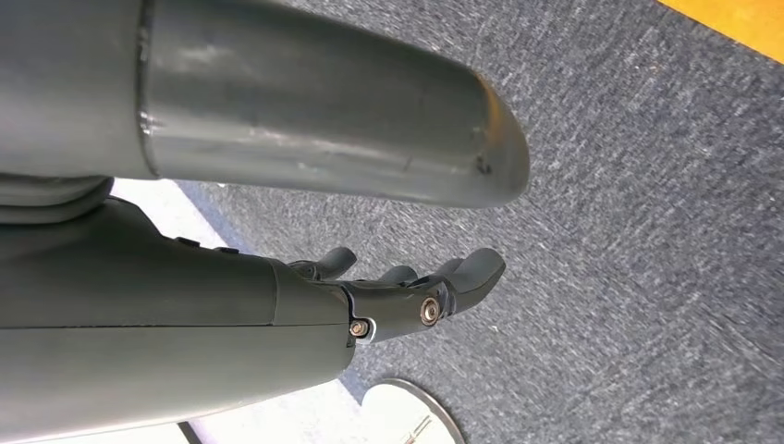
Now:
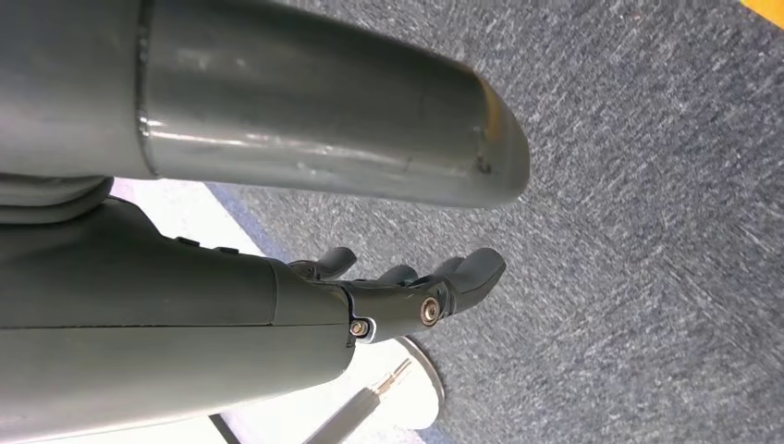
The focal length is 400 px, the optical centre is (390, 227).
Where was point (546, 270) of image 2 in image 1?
[574, 320]
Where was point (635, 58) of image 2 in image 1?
[654, 106]
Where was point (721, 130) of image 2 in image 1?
[750, 174]
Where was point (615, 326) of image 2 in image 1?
[653, 380]
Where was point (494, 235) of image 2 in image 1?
[517, 284]
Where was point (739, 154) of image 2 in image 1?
[772, 197]
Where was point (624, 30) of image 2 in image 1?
[641, 79]
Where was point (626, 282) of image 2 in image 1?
[662, 332]
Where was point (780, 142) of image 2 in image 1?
out of view
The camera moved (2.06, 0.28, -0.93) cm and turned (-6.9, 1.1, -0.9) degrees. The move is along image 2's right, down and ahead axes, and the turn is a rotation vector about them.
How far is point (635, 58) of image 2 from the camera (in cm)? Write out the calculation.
Same point in image 1: (654, 106)
Lens distortion: small
Without the rotation = (654, 106) rotated by (6.9, -1.1, 0.9) degrees = (657, 57)
Shift in x = 657 - 635 = 22 px
Pixels from centre = 657 - 390 = 267 px
Depth = (focal length × move right - pixels from centre × move ahead) / shift = (400 × 2.06 - 267 × (-0.93)) / 22 = (824 - (-248.31)) / 22 = 1072.31 / 22 = 48.7 cm
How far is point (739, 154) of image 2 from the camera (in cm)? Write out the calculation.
Same point in image 1: (772, 197)
Lens distortion: small
Without the rotation = (772, 197) rotated by (6.9, -1.1, 0.9) degrees = (764, 155)
Shift in x = 764 - 739 = 25 px
Pixels from centre = 764 - 390 = 374 px
Depth = (focal length × move right - pixels from centre × move ahead) / shift = (400 × 2.06 - 374 × (-0.93)) / 25 = (824 - (-347.82)) / 25 = 1171.82 / 25 = 46.9 cm
